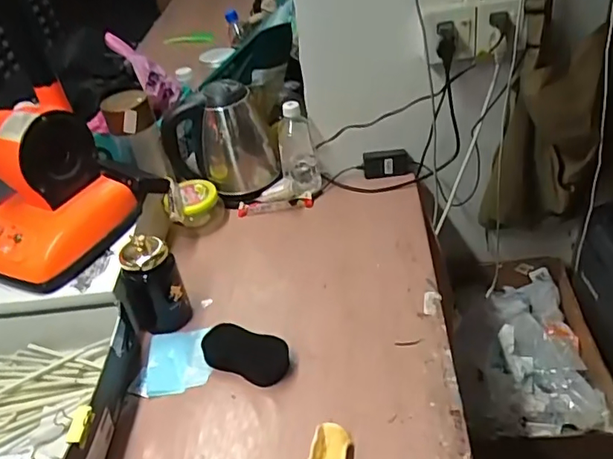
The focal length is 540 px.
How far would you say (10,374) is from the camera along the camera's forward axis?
0.764m

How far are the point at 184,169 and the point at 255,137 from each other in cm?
14.8

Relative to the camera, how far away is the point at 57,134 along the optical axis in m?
0.750

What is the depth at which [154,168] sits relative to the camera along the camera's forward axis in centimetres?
100.0

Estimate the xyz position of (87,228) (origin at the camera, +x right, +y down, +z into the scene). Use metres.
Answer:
(-0.332, -0.002, 0.814)

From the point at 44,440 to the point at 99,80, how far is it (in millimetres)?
727

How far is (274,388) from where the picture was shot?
0.717m

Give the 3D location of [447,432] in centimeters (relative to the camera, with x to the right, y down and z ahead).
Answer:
(16.8, 24.3, 64.0)

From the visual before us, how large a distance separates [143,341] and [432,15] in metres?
0.695

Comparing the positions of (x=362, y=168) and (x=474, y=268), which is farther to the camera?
(x=474, y=268)

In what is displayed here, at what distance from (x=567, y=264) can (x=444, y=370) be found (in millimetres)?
689

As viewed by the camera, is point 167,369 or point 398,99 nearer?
point 167,369

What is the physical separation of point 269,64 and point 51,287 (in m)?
0.588

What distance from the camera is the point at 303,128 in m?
1.004

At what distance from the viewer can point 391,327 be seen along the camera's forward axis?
2.550 feet

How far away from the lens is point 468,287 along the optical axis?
117.8 centimetres

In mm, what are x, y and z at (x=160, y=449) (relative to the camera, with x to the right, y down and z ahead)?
(-184, 277, 674)

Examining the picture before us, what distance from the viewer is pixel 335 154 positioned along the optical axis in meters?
1.050

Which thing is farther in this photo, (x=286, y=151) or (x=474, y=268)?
(x=474, y=268)

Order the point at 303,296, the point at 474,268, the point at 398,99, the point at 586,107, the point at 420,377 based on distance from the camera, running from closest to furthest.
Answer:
1. the point at 420,377
2. the point at 303,296
3. the point at 586,107
4. the point at 398,99
5. the point at 474,268

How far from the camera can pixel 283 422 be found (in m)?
0.671

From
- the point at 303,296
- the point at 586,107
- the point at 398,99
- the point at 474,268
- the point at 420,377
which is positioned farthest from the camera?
the point at 474,268

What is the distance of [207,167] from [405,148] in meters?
0.380
